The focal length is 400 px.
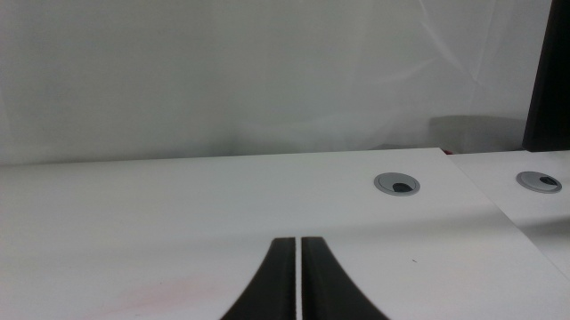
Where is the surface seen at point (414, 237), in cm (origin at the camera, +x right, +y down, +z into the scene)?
(14.9, 8.3, 44.3)

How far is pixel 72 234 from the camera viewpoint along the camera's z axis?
0.445 m

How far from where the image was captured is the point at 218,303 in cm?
36.1

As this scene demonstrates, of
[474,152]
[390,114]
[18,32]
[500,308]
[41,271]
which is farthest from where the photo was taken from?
[474,152]

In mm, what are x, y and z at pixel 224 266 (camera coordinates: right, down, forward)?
(-54, 105, 404)

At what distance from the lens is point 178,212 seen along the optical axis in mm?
485

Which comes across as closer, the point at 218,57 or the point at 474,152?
the point at 218,57

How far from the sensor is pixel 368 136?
0.672m

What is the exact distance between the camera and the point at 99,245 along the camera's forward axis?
0.429m

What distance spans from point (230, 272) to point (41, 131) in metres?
0.359

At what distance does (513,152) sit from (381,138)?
0.226 metres

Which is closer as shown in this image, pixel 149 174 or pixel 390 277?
pixel 390 277

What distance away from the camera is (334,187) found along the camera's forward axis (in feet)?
1.770

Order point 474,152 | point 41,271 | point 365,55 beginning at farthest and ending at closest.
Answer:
point 474,152, point 365,55, point 41,271

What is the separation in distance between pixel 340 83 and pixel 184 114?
24.0 centimetres

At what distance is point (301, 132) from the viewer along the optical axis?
0.642 m

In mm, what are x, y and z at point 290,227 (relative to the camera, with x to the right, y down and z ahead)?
(13, 75, 462)

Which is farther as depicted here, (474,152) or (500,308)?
(474,152)

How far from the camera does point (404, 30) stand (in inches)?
23.72

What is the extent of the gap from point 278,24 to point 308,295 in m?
0.517

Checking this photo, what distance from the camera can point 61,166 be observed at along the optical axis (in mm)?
576

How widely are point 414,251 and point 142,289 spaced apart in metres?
0.274

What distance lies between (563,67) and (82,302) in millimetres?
525
